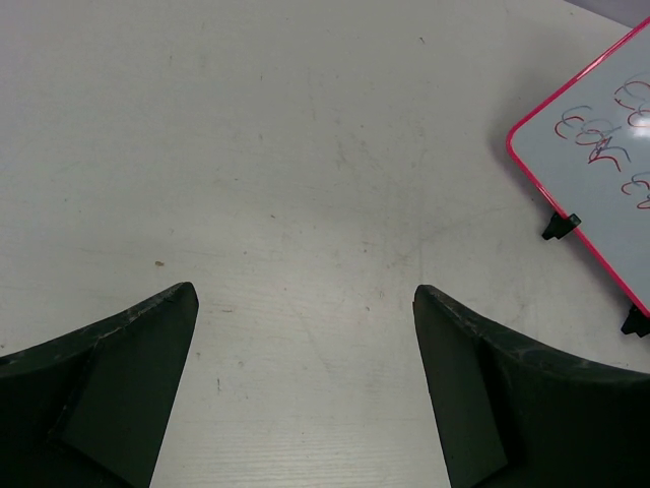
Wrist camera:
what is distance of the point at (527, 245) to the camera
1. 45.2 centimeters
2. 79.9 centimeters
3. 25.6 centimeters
1
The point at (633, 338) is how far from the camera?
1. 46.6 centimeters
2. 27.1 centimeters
1
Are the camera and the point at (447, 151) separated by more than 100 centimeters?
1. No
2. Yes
1
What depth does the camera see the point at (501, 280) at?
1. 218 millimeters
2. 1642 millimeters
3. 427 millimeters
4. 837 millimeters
3
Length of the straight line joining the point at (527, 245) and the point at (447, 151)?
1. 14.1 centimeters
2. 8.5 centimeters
1
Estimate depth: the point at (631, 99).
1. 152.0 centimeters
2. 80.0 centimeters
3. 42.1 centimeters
3
